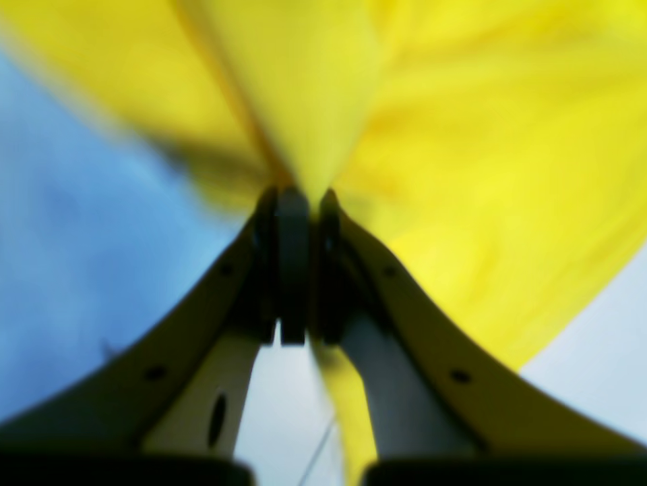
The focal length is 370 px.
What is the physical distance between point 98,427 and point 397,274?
0.060 meters

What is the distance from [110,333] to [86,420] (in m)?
0.173

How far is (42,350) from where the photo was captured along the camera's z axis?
7.78 inches

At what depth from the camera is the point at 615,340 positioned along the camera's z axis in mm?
213

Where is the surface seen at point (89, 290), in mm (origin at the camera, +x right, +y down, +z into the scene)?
(-125, 25, 191)

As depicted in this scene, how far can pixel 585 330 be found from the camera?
8.36 inches

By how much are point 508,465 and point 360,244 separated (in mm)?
57

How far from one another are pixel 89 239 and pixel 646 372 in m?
0.317

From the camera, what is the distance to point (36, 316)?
0.194m

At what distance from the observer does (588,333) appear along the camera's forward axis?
0.698ft

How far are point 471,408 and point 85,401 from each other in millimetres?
53

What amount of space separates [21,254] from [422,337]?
0.216 metres

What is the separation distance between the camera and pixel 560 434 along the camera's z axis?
0.049m

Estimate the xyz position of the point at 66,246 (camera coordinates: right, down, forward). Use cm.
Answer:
(-13.5, 0.2, 18.7)

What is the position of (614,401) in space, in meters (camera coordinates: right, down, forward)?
(0.169, 0.092, 0.220)

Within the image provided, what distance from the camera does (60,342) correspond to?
0.196m

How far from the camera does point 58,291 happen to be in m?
0.191

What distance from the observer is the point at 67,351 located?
0.197 m
